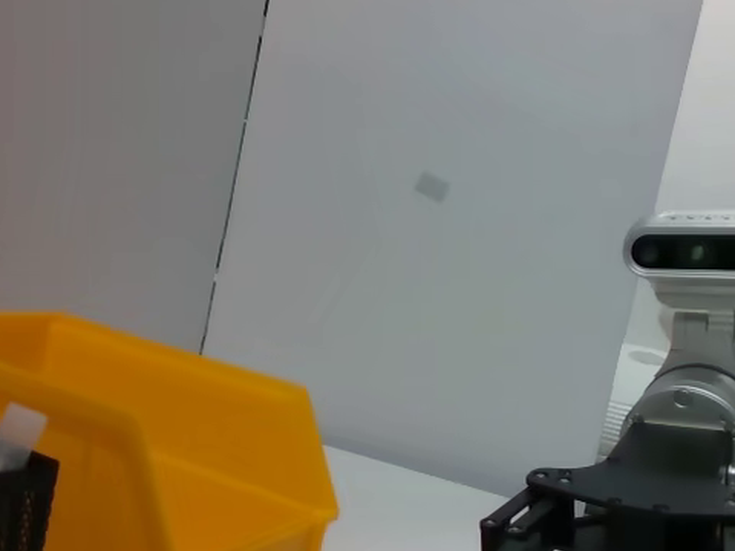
What's the distance from my viewpoint to pixel (720, 61)? [mm] Answer in JSON. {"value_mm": 2456}
Depth of pixel (487, 340) from the viewer? [mm] Answer in JSON. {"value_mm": 894}
depth of pixel (111, 343)
[mm] Answer in JSON. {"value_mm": 562}
Estimate how far from the lens pixel (254, 541) is. [mm] Answer in JSON. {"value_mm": 435}
